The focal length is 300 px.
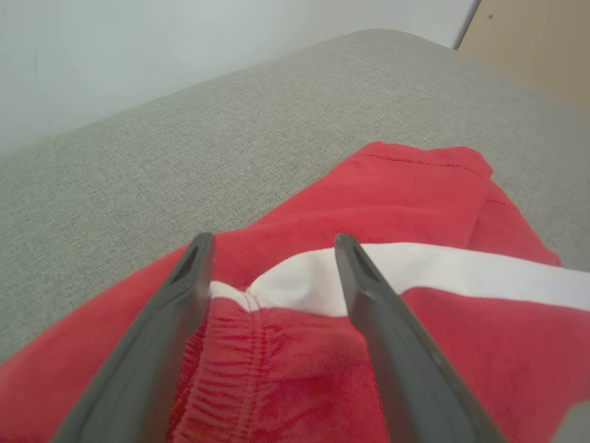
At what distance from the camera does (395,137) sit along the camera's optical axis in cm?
25.7

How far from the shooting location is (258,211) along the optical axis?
184 millimetres

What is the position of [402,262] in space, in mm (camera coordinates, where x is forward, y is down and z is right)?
(124, 16, 42)

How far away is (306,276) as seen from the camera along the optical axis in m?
0.114

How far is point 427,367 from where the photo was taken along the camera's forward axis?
0.063m

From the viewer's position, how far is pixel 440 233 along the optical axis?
141mm

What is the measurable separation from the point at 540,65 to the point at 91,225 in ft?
4.037

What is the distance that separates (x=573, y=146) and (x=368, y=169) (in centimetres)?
25.4

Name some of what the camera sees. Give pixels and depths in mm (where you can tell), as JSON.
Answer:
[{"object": "gathered waistband", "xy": [240, 363]}, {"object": "garment", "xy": [424, 203], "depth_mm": 156}]

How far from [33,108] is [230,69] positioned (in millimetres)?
300

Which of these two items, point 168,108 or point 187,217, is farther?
point 168,108

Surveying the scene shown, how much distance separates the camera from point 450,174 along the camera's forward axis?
168 mm

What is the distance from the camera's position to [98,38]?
33.3 cm

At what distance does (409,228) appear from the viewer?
0.461 feet

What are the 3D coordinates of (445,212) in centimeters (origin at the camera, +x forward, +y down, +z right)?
(15.0, -0.4, 7.1)

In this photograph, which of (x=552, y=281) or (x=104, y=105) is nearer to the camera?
(x=552, y=281)

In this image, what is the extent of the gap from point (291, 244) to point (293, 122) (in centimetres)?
16.0
